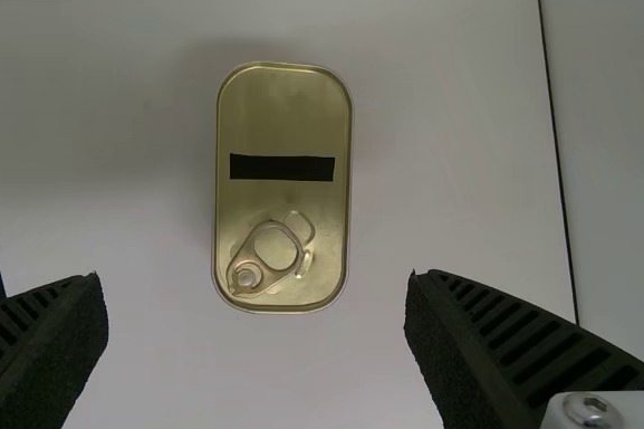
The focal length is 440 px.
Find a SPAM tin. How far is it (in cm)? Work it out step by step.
Position in the image: (282, 201)
Edge pixels: (278, 312), (285, 64)
Apparent size = √((285 − 278)² + (312 − 64)²) = 248 px
True size ≈ 10.0 cm
Depth = focal length × true size ÷ apparent size = 440 × 10.0 ÷ 248 = 17.7 cm
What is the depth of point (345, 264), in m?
0.185
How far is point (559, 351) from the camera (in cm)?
7.8
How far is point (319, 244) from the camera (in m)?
0.183
